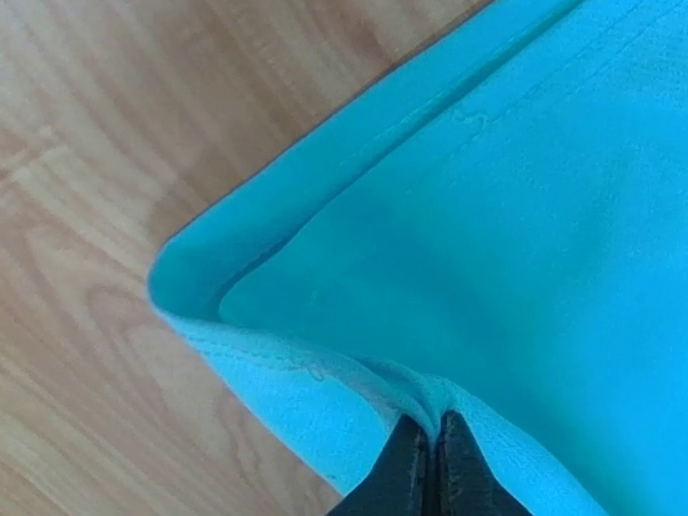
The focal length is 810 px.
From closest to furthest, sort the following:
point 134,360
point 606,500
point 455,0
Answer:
point 455,0 < point 134,360 < point 606,500

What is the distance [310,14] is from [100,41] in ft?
0.138

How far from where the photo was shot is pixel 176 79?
17.6 cm

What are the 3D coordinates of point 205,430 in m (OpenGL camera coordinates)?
(-0.036, -0.046, -0.217)

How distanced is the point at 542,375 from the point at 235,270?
94 mm

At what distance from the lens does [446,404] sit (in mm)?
220

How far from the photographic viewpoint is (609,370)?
233mm

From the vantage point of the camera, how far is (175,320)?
0.648 feet

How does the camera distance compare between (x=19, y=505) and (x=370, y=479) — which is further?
(x=19, y=505)

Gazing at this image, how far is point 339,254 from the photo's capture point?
7.87 inches

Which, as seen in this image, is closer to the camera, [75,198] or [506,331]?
[75,198]

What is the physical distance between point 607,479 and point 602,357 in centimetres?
5.1

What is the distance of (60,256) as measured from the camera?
18.9 centimetres

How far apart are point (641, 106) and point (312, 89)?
0.264 feet

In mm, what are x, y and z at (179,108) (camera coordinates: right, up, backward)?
(-34, 31, -178)

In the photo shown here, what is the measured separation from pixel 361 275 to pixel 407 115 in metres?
0.042

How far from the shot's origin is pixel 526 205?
0.658 feet

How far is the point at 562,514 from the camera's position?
25.4 cm

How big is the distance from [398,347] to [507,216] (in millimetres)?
46

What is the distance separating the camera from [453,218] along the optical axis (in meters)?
0.199

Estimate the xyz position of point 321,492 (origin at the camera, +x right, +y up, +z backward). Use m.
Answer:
(-0.006, -0.068, -0.233)

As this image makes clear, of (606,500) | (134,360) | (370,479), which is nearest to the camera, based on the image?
(370,479)
